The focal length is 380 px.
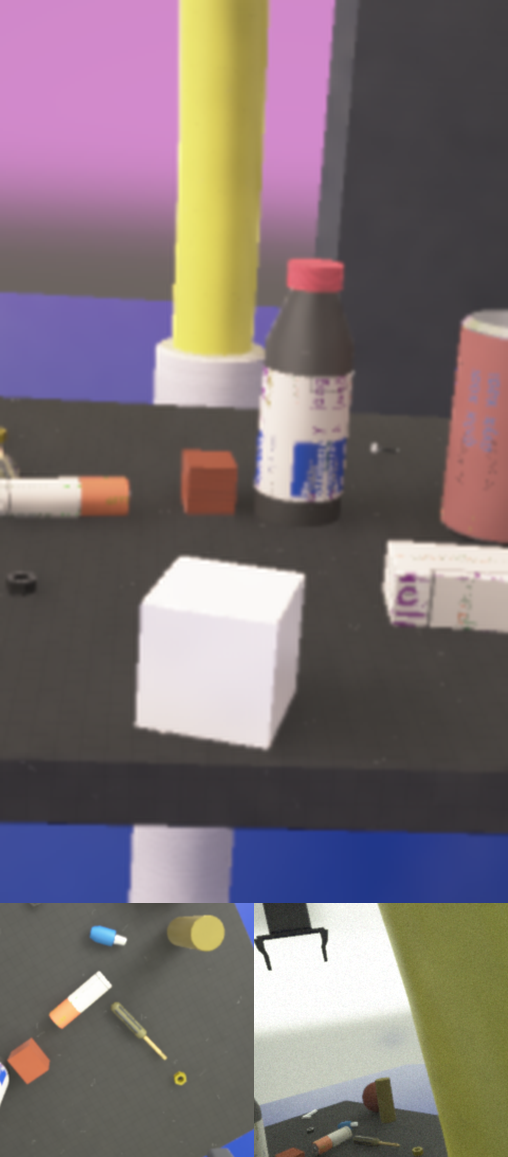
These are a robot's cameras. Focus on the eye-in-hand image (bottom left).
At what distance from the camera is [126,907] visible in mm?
389

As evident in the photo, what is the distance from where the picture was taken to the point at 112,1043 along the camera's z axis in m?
0.428

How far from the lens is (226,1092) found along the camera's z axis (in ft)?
1.532

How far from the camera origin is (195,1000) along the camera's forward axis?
1.406ft

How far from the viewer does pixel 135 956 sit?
1.327 feet
